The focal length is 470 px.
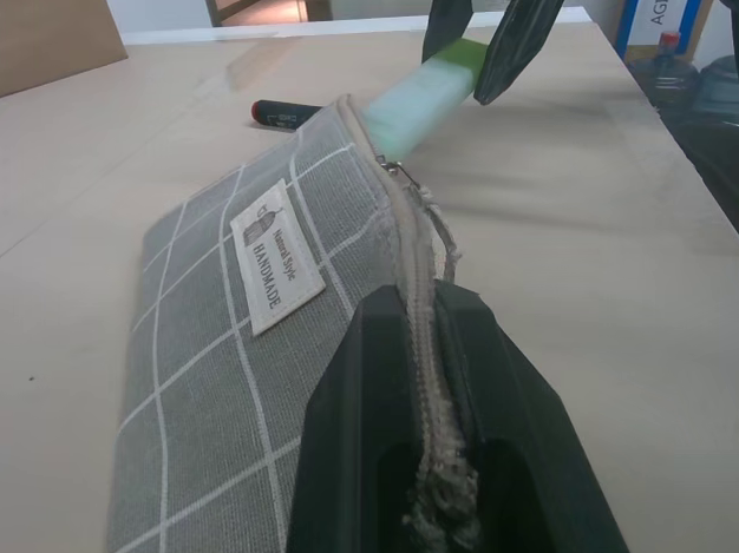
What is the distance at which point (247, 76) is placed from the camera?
18.27 inches

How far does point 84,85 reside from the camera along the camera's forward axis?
506 millimetres

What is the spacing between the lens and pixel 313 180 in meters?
0.152

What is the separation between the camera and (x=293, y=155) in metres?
0.173

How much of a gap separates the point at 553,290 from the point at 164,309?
15.1cm

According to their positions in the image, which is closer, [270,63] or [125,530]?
[125,530]

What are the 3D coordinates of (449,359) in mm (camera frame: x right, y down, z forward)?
(12, 12, 68)

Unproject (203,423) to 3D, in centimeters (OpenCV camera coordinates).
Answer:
(-4.5, 4.0, 12.7)

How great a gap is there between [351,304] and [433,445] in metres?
0.055

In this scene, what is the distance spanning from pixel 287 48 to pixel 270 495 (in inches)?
20.95

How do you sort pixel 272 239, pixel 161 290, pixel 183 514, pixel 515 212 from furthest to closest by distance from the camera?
pixel 515 212 > pixel 161 290 > pixel 272 239 > pixel 183 514

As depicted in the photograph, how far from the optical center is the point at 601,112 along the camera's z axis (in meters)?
0.318

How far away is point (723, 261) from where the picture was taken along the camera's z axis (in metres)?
0.193

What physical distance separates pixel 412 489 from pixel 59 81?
63.9cm

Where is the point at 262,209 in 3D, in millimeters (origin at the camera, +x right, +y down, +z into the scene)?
(-37, -24, 164)

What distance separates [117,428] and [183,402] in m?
0.033

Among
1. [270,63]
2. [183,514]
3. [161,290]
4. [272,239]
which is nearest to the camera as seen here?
[183,514]

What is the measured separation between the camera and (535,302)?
0.599 feet

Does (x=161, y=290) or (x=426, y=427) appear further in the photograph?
(x=161, y=290)

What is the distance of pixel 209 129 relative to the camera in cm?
36.2

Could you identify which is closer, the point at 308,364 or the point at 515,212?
the point at 308,364

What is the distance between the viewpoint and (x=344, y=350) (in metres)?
0.071

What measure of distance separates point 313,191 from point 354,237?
0.033 m
